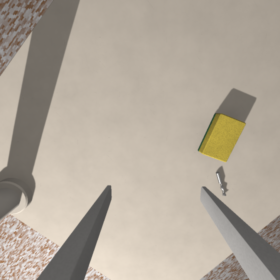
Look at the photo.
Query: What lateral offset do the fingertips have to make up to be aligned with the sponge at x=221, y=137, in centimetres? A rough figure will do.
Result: right by 17
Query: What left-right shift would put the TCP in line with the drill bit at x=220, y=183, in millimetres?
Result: right by 191
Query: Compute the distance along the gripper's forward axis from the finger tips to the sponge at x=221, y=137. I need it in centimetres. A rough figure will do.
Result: 23
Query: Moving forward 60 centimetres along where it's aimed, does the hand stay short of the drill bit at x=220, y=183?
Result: no
